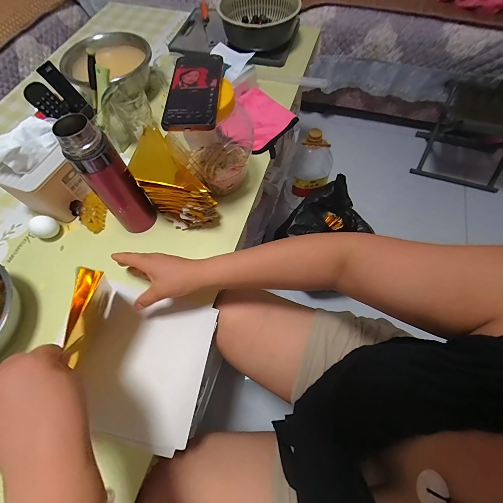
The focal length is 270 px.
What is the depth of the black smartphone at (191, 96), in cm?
39.7
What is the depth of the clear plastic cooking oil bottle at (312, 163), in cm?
96.7
